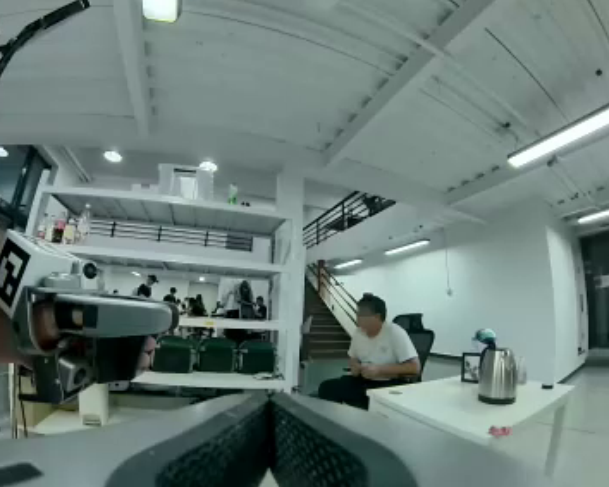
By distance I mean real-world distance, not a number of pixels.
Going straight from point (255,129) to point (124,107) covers 1.35 m.
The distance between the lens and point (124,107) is 2.09 m.
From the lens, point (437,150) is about 2.83 m away.
